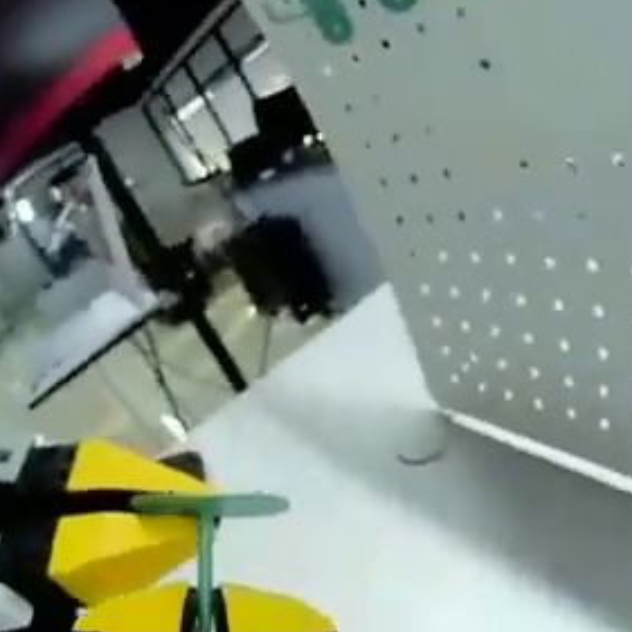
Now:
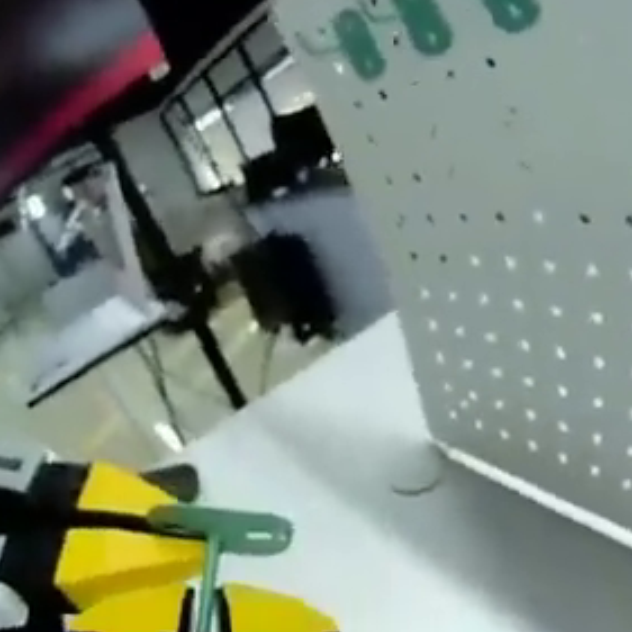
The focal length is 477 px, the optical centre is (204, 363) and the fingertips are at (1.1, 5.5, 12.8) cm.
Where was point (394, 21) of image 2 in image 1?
out of view
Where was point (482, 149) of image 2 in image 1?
[459, 102]
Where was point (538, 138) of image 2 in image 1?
[515, 85]
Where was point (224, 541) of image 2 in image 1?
[218, 515]
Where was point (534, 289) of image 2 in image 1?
[525, 241]
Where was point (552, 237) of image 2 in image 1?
[539, 186]
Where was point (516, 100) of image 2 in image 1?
[488, 50]
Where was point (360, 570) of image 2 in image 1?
[372, 542]
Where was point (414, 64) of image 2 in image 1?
[383, 22]
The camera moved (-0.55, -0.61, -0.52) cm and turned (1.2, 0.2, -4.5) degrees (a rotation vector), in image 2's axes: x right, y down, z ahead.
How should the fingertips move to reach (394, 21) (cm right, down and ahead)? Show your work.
Match in image 1: out of view, so can't triangulate
Depth by eye ≈ 18.3 cm
Right of the camera ≈ 9.7 cm
Down from the camera ≈ -17.5 cm
From the fingertips = (right, down, depth) - fingertips = (9.7, -17.5, 18.3) - (1.1, 5.5, 12.8) = (8.6, -23.0, 5.5) cm
Between the fingers? no
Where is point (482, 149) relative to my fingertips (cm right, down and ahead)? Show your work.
Match in image 1: (459, 102)
Lens distortion: too large to triangulate
Depth by eye ≈ 19.0 cm
Right of the camera ≈ 13.8 cm
Down from the camera ≈ -10.6 cm
From the fingertips = (right, down, depth) - fingertips = (13.8, -10.6, 19.0) - (1.1, 5.5, 12.8) = (12.7, -16.1, 6.2) cm
Between the fingers? no
